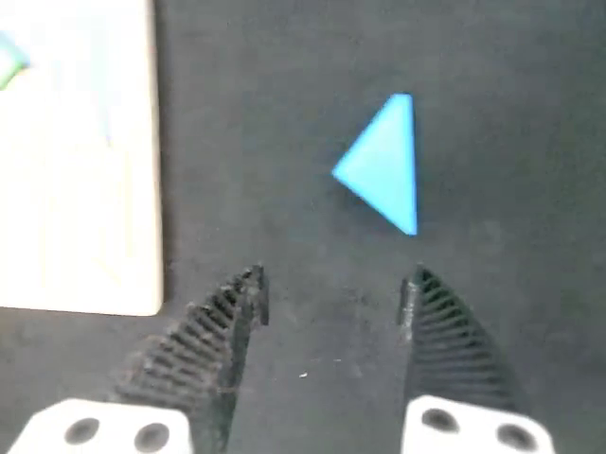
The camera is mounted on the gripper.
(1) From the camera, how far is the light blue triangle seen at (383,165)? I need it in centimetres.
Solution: 14.7 centimetres
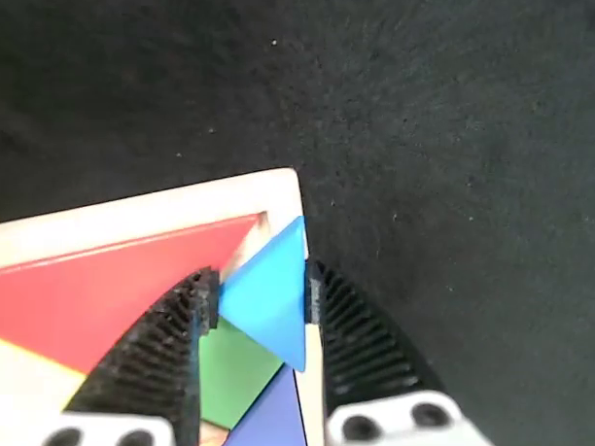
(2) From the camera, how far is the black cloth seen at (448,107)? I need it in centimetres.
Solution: 14.7 centimetres
